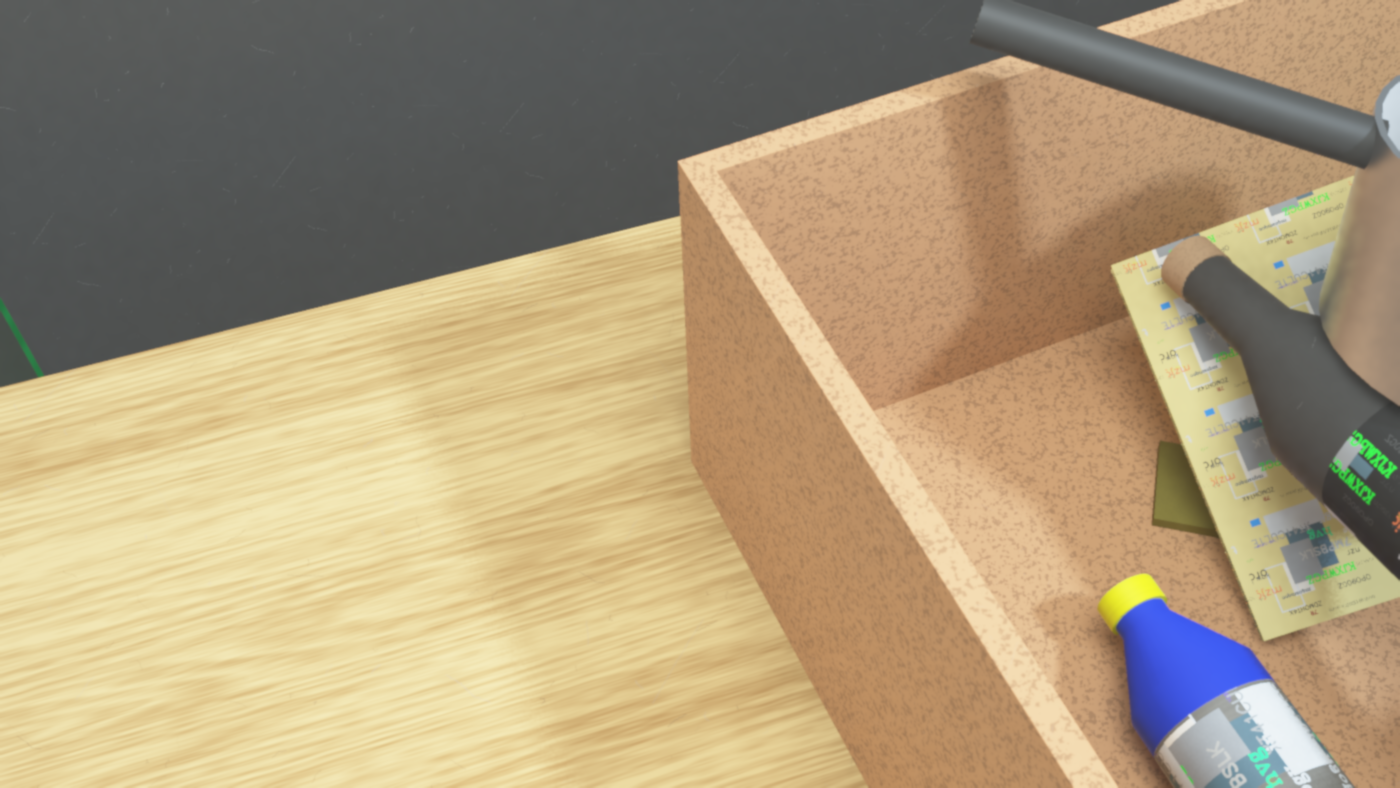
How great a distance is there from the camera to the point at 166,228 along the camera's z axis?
1.073 metres

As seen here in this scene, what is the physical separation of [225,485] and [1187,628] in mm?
499

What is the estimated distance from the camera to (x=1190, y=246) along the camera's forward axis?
2.508 feet

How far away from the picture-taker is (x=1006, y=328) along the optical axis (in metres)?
0.848

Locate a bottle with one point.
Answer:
[1209, 702]

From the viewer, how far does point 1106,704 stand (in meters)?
0.740

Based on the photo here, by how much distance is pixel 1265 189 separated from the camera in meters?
0.854

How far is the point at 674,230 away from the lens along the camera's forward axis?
947 millimetres

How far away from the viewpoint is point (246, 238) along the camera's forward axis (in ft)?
3.618

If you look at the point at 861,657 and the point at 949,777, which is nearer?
the point at 949,777

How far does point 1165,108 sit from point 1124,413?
17.5cm

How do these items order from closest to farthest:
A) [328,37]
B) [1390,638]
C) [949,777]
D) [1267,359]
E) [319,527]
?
1. [949,777]
2. [1267,359]
3. [1390,638]
4. [319,527]
5. [328,37]

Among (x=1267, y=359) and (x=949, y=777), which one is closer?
(x=949, y=777)

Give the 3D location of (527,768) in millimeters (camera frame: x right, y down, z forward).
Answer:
(-81, 177, 729)

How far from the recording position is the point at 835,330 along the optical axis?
30.82 inches

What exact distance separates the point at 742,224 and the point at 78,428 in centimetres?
43.5

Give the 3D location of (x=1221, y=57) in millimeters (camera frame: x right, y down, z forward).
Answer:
(253, -163, 750)

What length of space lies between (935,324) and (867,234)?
99mm
